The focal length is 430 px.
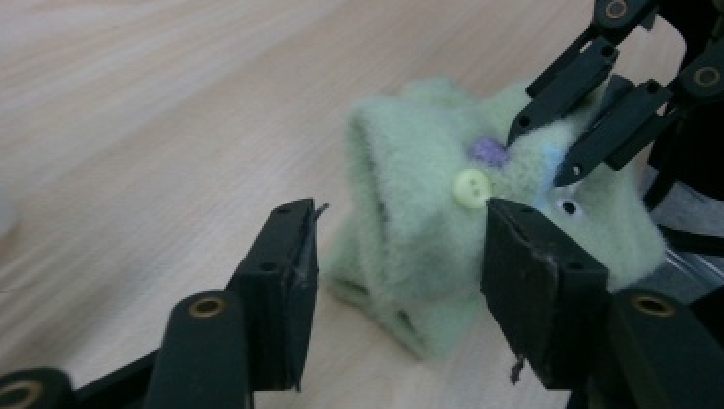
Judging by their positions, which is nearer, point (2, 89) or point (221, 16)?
point (2, 89)

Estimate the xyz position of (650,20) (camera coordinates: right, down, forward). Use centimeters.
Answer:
(23.4, -15.0, 34.0)

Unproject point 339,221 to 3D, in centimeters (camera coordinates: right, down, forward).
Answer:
(-0.9, 0.7, 16.7)

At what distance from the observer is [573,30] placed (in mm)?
294

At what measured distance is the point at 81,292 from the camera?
12.9 centimetres

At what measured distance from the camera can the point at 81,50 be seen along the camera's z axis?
16.8 centimetres

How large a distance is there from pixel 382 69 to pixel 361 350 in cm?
13.8

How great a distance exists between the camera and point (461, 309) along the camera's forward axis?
0.482 ft

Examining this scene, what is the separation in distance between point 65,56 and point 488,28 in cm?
22.3

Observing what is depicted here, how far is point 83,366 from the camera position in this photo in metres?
0.12

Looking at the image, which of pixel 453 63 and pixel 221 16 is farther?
pixel 453 63

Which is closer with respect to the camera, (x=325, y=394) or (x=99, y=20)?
(x=325, y=394)

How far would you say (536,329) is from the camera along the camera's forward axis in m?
0.07

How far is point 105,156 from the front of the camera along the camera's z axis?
0.15 meters

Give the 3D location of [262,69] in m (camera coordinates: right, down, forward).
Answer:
(-0.045, -0.060, 0.191)

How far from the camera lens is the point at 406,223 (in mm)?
111

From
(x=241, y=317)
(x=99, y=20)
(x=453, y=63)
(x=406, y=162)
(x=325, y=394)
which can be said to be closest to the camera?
(x=241, y=317)

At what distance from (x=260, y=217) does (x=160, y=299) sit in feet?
0.14

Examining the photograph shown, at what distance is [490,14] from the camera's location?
0.27 meters

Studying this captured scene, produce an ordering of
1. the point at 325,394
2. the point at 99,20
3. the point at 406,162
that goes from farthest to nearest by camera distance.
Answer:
1. the point at 99,20
2. the point at 325,394
3. the point at 406,162

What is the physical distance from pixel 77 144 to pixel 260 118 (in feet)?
0.22

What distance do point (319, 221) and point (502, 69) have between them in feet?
0.51

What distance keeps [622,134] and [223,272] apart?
0.414 feet
